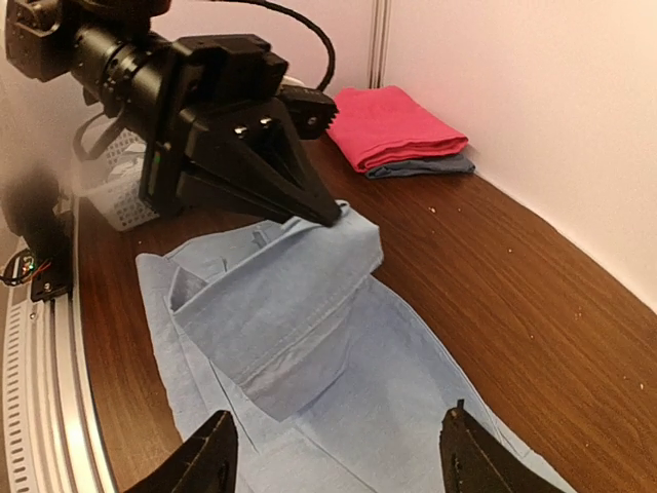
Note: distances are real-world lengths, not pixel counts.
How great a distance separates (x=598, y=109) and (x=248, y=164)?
0.550m

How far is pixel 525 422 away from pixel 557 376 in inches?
3.07

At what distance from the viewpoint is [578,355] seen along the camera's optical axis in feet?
1.110

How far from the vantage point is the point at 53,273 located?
0.382 meters

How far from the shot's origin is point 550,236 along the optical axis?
1.669ft

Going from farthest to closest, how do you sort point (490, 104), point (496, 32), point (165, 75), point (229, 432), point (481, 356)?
point (490, 104)
point (496, 32)
point (481, 356)
point (165, 75)
point (229, 432)

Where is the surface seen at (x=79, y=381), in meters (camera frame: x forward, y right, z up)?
(0.288, -0.276, -0.149)

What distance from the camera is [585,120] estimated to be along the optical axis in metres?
0.434

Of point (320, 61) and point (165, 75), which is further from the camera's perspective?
point (320, 61)

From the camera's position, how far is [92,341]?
32.9cm

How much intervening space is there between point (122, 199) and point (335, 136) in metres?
0.402

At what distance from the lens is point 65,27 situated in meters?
0.142

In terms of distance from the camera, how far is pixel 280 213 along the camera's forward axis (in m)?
0.164

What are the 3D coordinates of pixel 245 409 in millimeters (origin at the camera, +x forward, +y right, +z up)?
(286, -80, -150)

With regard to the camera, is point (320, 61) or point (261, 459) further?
point (320, 61)

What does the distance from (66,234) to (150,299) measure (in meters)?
0.248

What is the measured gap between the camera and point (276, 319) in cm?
16.6
